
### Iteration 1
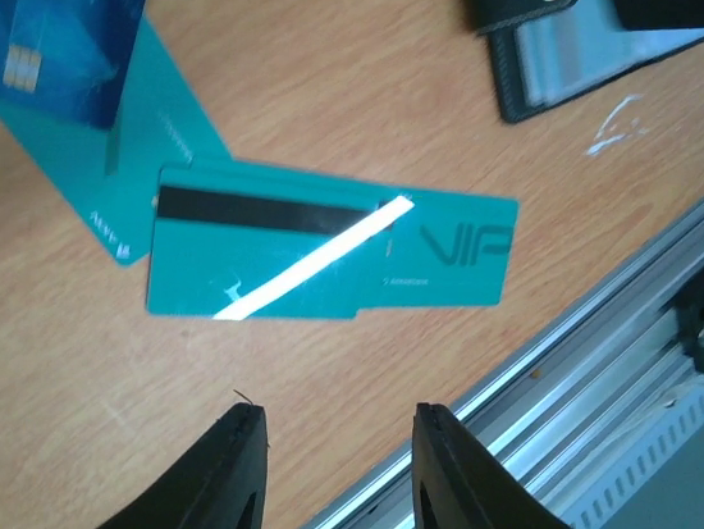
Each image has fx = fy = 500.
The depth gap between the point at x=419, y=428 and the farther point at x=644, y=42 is 6 inches.
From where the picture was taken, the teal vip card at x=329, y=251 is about 8 inches away.
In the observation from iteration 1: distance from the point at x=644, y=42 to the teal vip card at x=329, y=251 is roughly 7 inches

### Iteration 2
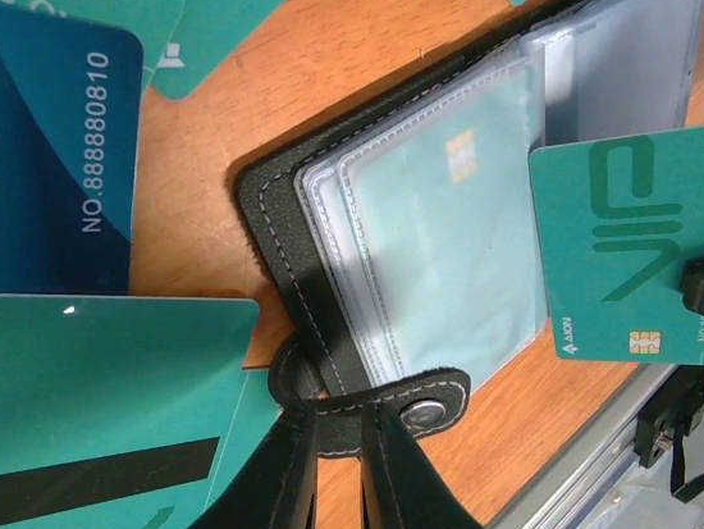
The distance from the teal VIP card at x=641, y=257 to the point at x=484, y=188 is 2 inches.
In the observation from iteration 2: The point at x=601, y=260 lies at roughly 6 inches from the camera.
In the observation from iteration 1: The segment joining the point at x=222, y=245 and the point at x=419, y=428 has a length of 5 inches.
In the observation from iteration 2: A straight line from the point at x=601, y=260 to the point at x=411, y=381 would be 3 inches long.
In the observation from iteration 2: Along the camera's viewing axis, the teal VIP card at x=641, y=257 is 5 inches out.
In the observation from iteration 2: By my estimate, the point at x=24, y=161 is 3 inches from the camera.
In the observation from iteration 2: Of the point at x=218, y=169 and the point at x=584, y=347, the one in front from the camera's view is the point at x=218, y=169.
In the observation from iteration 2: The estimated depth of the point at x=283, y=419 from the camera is 3 inches.
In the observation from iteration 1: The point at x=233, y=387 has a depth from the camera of 8 inches.
